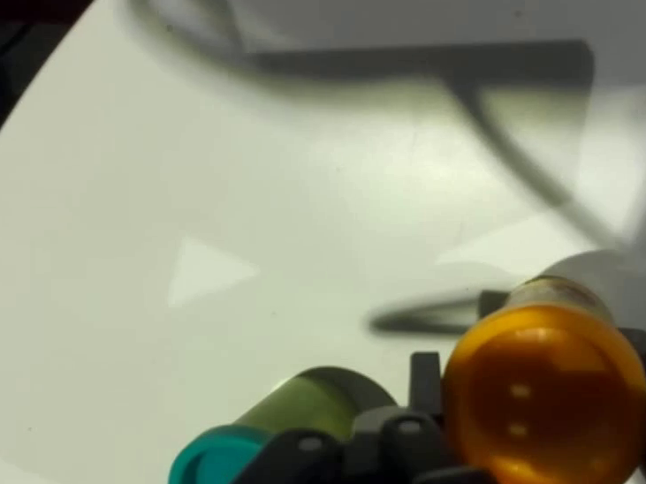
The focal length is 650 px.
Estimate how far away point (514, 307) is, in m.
0.150
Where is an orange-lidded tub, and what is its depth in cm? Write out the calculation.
Position in the image: (549, 410)
Opposite edges: (476, 323), (630, 477)
Size in the image = √((630 - 476)² + (477 - 323)²) = 218 px
Actual size ≈ 4.9 cm
Depth = focal length · actual size / size in the image = 650 · 4.9 / 218 = 14.6 cm
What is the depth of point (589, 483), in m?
0.147
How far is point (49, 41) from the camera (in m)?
0.218
